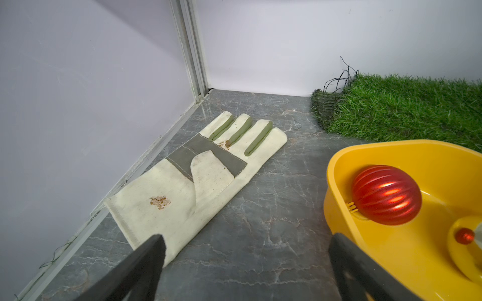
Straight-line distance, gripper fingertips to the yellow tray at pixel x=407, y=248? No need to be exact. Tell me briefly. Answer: Close to 19 cm.
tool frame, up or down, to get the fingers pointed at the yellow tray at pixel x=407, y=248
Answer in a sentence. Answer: For pointing at the yellow tray at pixel x=407, y=248, the required vertical shift in the gripper frame is down.
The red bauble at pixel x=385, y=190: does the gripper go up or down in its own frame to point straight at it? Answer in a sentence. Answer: To aim directly at the red bauble at pixel x=385, y=190, the end effector must shift, in its own frame, down.
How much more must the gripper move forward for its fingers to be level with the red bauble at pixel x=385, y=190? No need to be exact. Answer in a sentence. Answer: That'd be 7 cm.
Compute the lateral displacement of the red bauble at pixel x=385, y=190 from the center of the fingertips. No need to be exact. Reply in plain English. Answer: 14 cm to the right to line up with the red bauble at pixel x=385, y=190.
